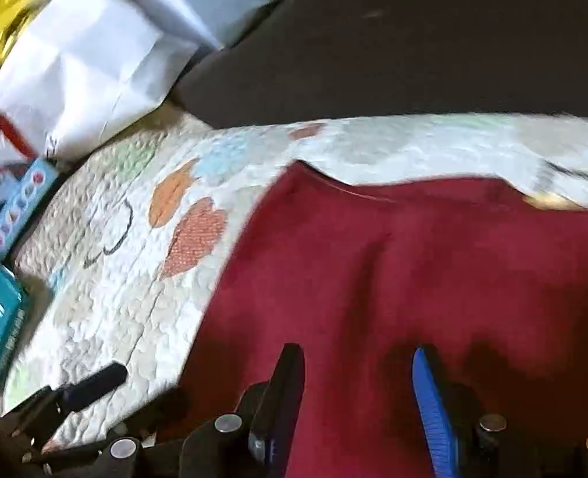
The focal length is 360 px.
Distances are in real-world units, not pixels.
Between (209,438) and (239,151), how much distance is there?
1.296 ft

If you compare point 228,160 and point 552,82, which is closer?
point 552,82

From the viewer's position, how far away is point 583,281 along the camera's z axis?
128 mm

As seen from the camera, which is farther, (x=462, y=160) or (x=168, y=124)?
(x=168, y=124)

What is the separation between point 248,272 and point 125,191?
1.323 feet

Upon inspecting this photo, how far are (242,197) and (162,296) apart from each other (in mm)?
128

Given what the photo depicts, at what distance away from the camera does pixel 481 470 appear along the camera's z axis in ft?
0.186

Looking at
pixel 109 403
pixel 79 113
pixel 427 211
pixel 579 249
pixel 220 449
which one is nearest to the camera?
pixel 220 449

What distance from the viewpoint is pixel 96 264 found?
44.7 cm

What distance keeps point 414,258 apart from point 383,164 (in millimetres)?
123

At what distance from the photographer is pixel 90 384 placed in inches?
8.39

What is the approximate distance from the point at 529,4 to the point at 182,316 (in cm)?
40.0

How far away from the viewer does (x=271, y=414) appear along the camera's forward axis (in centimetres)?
8.0

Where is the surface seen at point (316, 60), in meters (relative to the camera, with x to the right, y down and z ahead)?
(0.018, -0.203, 0.371)

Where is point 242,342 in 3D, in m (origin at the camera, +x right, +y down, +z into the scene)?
(-0.032, 0.061, 0.208)

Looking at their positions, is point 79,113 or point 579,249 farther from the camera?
point 79,113

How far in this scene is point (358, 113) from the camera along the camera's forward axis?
386 mm

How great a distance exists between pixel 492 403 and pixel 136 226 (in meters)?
0.444

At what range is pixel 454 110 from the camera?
313 millimetres

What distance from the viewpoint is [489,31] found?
0.237 metres

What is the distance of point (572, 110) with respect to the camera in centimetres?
23.5

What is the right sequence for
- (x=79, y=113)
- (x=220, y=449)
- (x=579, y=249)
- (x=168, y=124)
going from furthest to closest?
(x=168, y=124)
(x=79, y=113)
(x=579, y=249)
(x=220, y=449)

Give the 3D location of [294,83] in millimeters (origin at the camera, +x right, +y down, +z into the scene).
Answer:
(-5, -191, 413)
